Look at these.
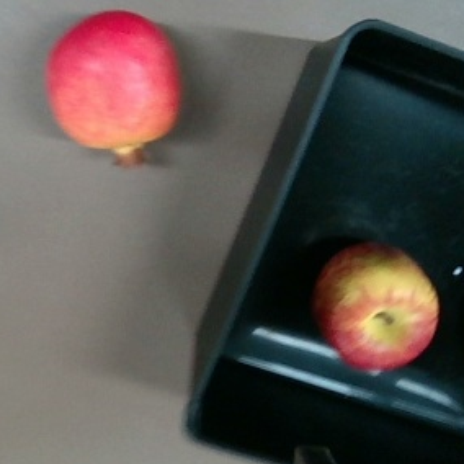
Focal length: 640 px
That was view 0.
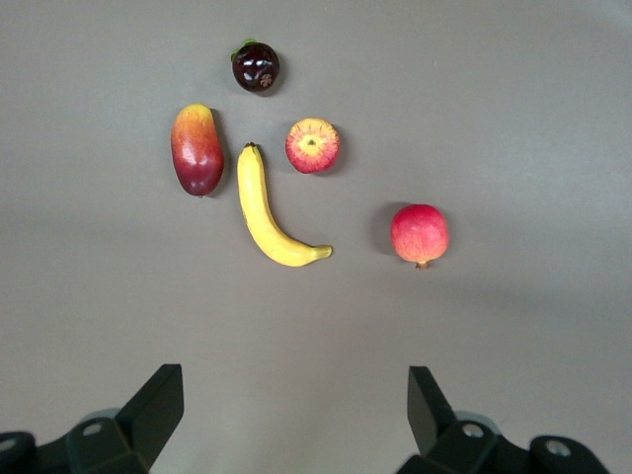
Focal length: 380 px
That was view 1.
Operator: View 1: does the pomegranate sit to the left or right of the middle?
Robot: right
